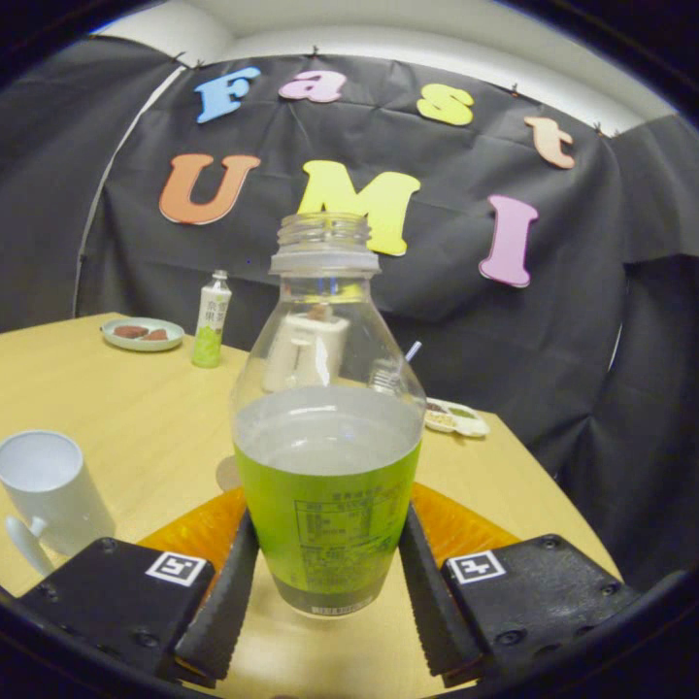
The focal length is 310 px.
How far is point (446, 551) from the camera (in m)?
0.077
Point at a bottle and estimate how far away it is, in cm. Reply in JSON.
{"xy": [328, 399], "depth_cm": 8.6}
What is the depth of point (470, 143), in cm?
65.8
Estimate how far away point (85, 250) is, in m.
0.793
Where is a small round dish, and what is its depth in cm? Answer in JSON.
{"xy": [143, 346], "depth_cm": 58.4}
